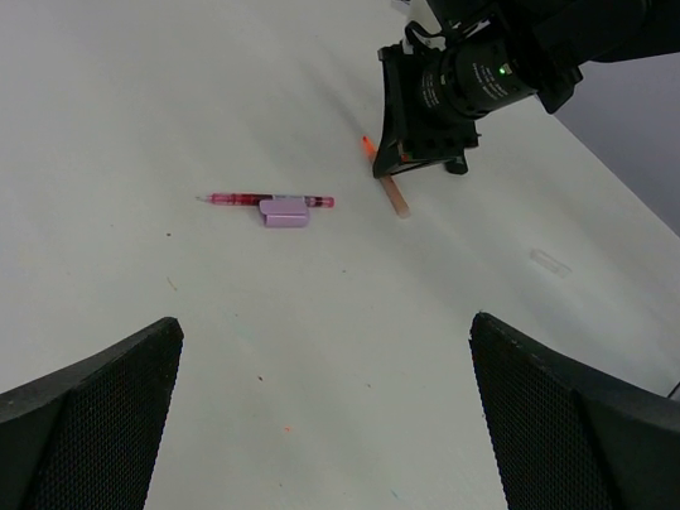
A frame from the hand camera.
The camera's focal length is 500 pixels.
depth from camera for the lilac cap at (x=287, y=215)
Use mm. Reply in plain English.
The camera sees the lilac cap at (x=287, y=215) at a depth of 423mm.
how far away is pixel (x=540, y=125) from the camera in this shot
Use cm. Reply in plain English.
Pixel (x=540, y=125) is at a depth of 67.1cm.
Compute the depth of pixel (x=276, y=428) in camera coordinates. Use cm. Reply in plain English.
From the lens, pixel (x=276, y=428) is about 33.3cm away.
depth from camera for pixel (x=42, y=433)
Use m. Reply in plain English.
Pixel (x=42, y=433) sits 0.077m from the camera.
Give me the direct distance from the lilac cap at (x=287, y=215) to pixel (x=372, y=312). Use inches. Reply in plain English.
Going straight from the lilac cap at (x=287, y=215) to pixel (x=372, y=312) covers 4.3in.
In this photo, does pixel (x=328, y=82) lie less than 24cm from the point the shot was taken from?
nope
